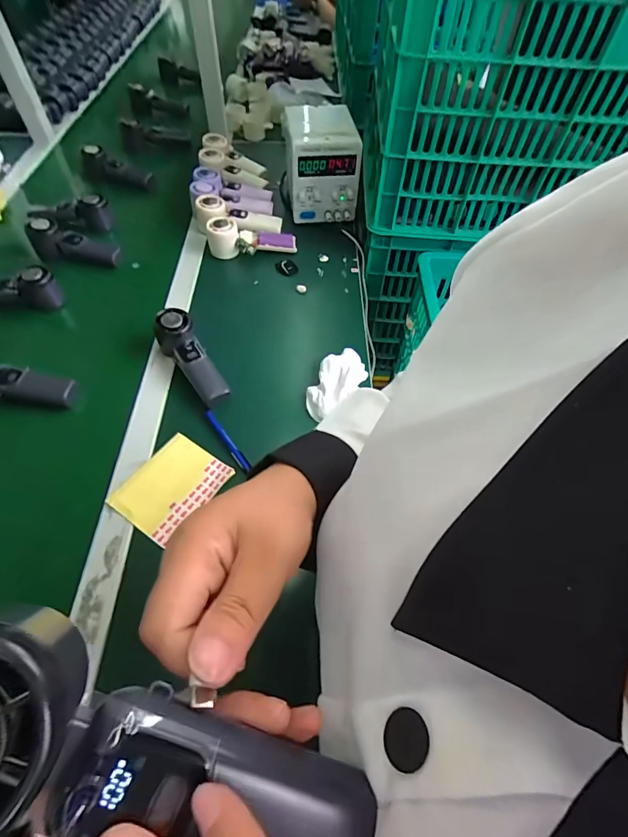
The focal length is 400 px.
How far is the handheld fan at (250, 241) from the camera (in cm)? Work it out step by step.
Opposite edges: (208, 244), (295, 237)
Actual size: about 16.4 cm
Apparent size = sqrt((295 - 208)^2 + (244 - 237)^2) = 87 px
Depth = focal length * actual size / apparent size = 400 * 16.4 / 87 = 75.4 cm
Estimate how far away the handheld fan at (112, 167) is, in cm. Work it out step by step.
Opposite edges: (80, 149), (151, 188)
Actual size: about 18.0 cm
Apparent size = sqrt((151 - 80)^2 + (188 - 149)^2) = 81 px
Depth = focal length * actual size / apparent size = 400 * 18.0 / 81 = 88.9 cm
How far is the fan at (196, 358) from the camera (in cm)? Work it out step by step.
Opposite edges: (159, 311), (212, 407)
Actual size: about 15.7 cm
Apparent size = sqrt((212 - 159)^2 + (407 - 311)^2) = 110 px
Depth = focal length * actual size / apparent size = 400 * 15.7 / 110 = 57.1 cm
